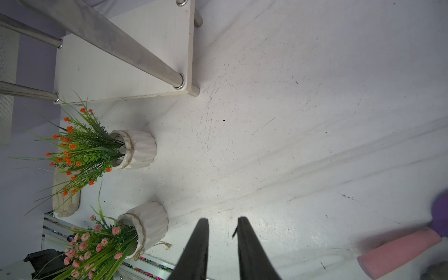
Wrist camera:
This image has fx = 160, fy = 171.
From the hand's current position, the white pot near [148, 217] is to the left.
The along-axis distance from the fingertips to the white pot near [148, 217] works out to 0.171 m.
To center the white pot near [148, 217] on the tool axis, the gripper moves 0.162 m to the left and 0.213 m down.
